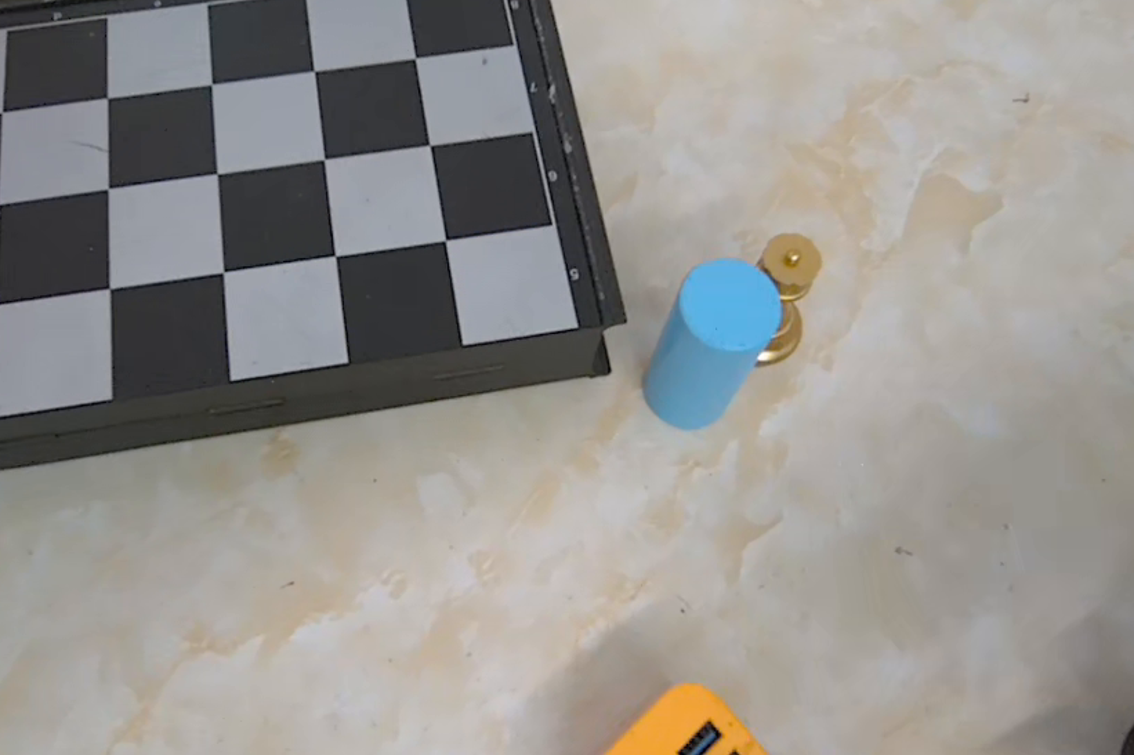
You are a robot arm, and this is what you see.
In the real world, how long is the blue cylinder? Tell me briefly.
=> I make the blue cylinder about 2.3 inches.
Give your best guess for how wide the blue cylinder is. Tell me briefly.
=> Something like 1.1 inches.
